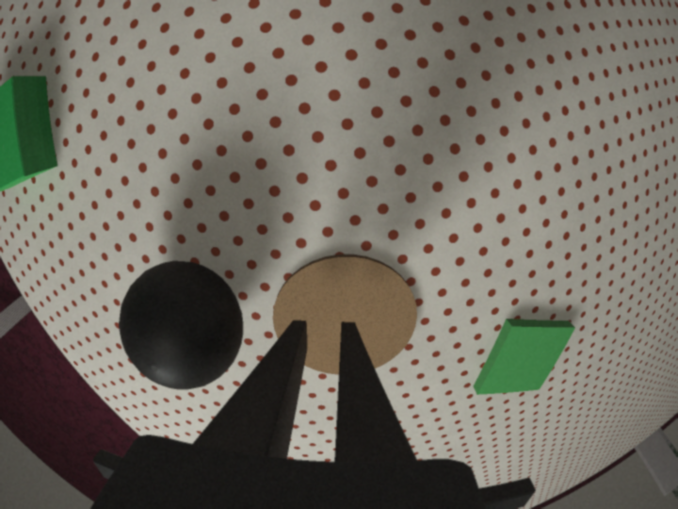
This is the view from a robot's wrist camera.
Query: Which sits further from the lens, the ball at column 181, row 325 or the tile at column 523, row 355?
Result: The tile.
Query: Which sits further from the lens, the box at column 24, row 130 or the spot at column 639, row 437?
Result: The spot at column 639, row 437.
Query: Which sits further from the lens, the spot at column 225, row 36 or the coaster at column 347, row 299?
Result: The coaster at column 347, row 299.
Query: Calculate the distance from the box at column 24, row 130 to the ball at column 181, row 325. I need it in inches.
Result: Approximately 6.0 inches.
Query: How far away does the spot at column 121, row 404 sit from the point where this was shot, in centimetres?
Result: Approximately 22.7 centimetres.
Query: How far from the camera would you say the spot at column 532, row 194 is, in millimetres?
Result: Approximately 157 millimetres.
